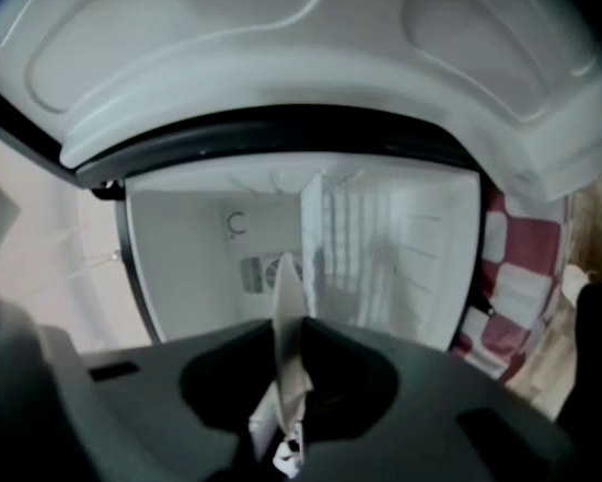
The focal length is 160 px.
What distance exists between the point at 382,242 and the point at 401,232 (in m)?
0.054

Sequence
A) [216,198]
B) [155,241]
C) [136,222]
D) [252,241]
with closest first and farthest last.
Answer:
[136,222]
[155,241]
[216,198]
[252,241]

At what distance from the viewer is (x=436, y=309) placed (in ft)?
0.737

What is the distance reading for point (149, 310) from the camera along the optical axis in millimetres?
134

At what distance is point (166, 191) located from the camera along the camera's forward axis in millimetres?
147

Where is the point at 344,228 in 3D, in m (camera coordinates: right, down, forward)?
(0.094, -0.027, 0.355)

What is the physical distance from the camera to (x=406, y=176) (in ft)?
0.596

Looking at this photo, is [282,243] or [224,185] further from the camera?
[282,243]

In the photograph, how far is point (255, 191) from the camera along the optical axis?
0.237 meters

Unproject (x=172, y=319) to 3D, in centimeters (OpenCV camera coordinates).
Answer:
(-15.9, 10.0, 16.1)

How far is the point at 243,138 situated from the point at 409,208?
1.034 ft

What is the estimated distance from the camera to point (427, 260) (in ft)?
0.819

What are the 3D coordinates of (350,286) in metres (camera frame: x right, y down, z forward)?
(0.120, 0.108, 0.382)

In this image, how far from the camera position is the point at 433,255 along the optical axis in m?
0.233

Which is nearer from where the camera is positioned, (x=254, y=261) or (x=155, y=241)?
(x=155, y=241)

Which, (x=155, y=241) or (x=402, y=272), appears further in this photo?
(x=402, y=272)

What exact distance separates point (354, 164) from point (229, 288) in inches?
13.54

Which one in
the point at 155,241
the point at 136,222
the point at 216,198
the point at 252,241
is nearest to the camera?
the point at 136,222

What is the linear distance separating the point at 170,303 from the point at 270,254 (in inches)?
8.43

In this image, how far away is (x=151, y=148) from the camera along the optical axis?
6.3 centimetres

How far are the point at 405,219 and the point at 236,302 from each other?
410 mm

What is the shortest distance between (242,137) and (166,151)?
0.047 meters

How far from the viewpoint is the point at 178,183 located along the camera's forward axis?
13.2cm
